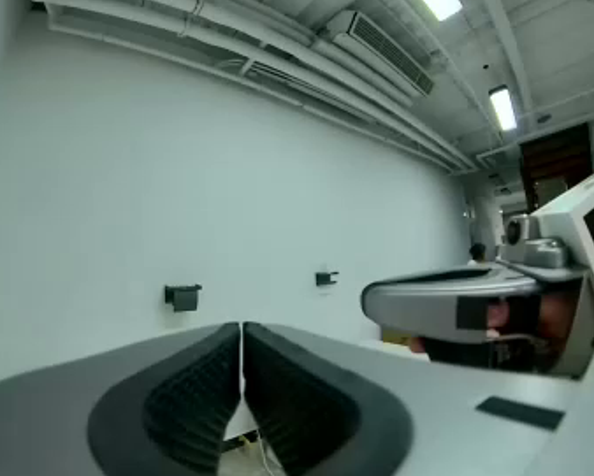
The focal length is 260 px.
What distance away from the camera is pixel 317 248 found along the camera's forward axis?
82.66 inches

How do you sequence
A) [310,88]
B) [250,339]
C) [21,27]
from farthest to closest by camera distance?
[310,88] → [21,27] → [250,339]

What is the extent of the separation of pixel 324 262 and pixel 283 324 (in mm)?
587

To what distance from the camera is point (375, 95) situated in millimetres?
2104

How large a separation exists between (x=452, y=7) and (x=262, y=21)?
1237mm

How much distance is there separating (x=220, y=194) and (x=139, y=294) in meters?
0.76

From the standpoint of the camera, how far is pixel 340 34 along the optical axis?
4.925 ft

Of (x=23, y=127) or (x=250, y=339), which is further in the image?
(x=23, y=127)

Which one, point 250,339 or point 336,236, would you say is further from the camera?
point 336,236

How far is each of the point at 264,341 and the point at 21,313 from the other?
1.44 m

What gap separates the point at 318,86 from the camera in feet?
6.18

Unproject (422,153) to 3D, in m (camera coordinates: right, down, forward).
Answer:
(1.823, -1.139, 3.597)

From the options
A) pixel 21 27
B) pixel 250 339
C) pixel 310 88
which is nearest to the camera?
pixel 250 339

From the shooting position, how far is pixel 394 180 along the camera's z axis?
3.12m

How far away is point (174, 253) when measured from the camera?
135.4 centimetres

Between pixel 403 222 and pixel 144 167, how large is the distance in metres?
2.81

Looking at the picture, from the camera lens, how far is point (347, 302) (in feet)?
7.51

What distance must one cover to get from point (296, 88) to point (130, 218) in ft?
5.58

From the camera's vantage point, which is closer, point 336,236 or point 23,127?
point 23,127

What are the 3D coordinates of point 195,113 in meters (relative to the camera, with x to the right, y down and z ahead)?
(-0.633, -0.799, 1.487)

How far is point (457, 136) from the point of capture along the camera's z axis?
393.5 centimetres

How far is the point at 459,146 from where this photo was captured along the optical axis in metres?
4.09

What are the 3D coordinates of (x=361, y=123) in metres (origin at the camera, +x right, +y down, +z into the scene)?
(0.712, -1.181, 2.658)
